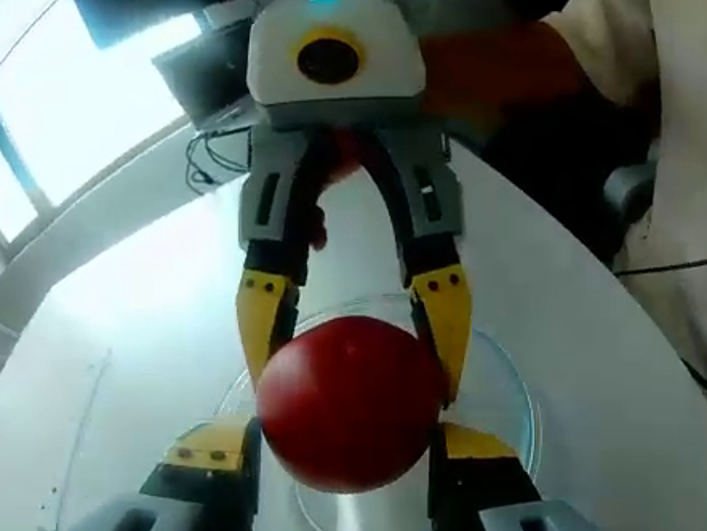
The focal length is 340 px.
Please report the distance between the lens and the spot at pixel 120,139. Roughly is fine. 105 cm
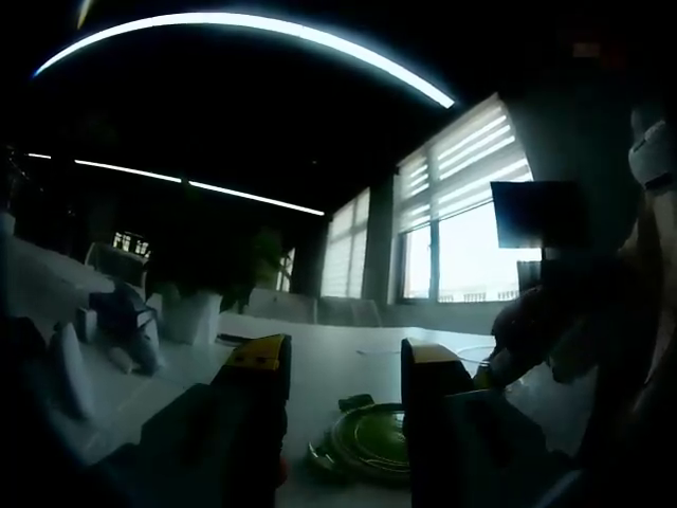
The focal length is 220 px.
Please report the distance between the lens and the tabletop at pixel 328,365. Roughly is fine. 43 cm
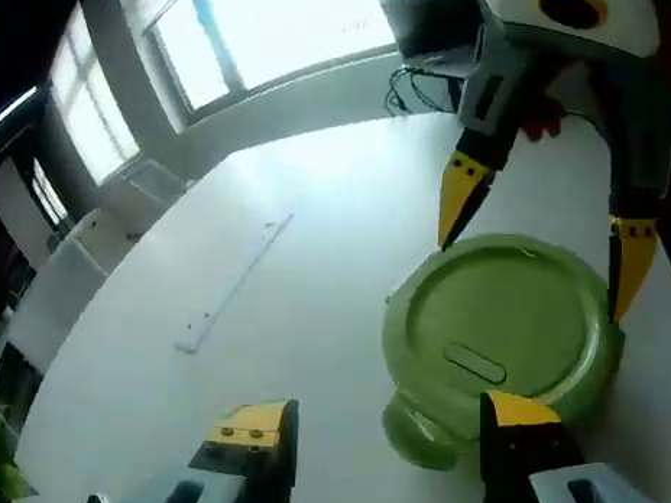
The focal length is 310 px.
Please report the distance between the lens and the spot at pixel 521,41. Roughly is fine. 10 cm
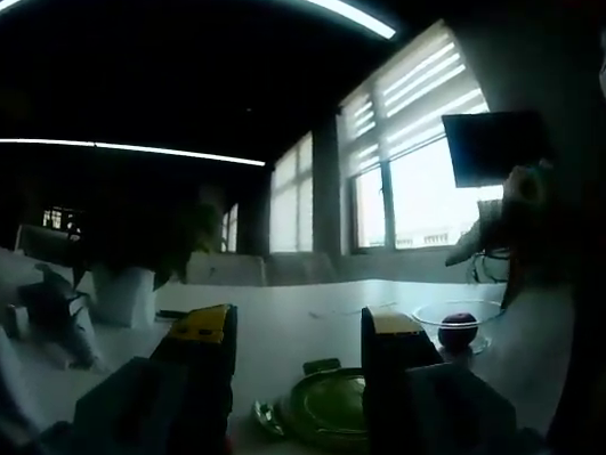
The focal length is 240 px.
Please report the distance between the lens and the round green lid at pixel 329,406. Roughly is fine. 20 cm
